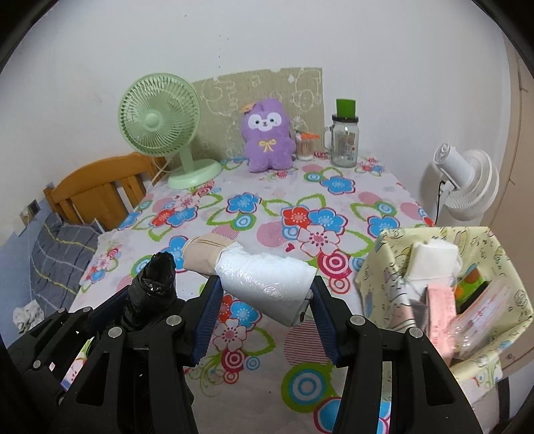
Operator: Which way, leftward or rightward in the camera's view, must the black roll at (154, 284) be slid to knock into the white roll at (267, 277)? Return JSON.
Robot: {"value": "rightward"}
Operator: If someone meant to list the white roll at (267, 277) and the black roll at (154, 284) from right to left but mistakenly went left to right, which would they name first, the black roll at (154, 284) or the white roll at (267, 277)? Return JSON.
Robot: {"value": "the black roll"}
